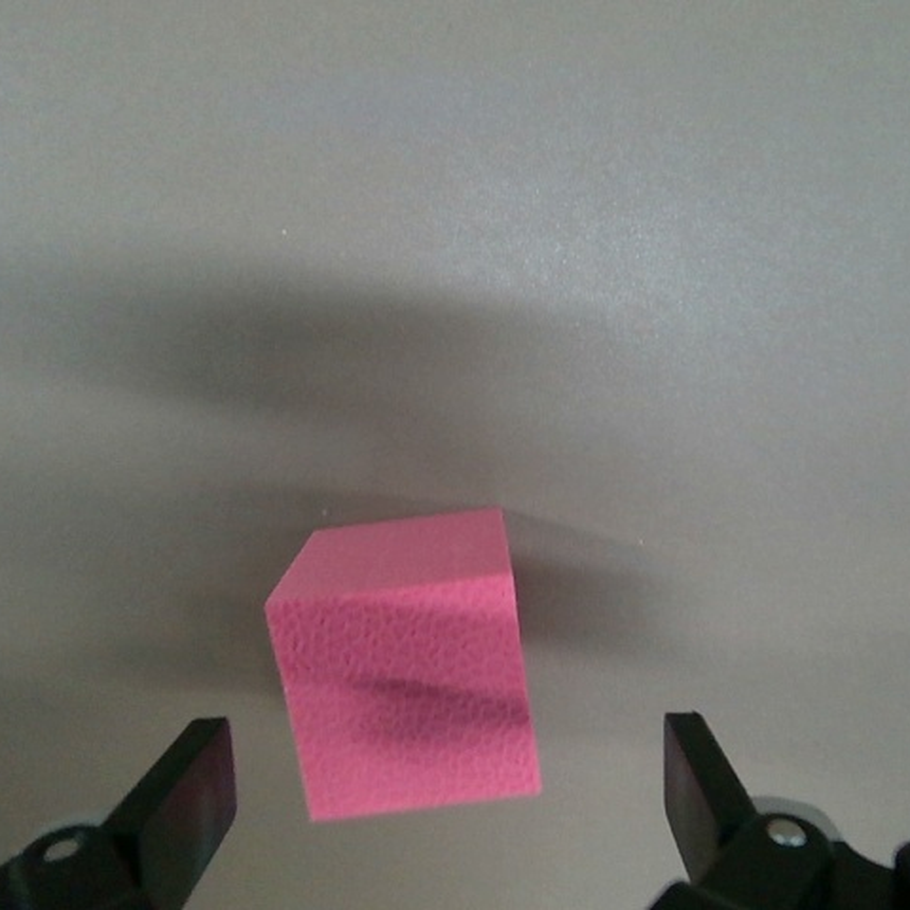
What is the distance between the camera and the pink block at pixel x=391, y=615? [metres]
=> ~0.174 metres
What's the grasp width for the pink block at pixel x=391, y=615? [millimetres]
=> ~58 millimetres
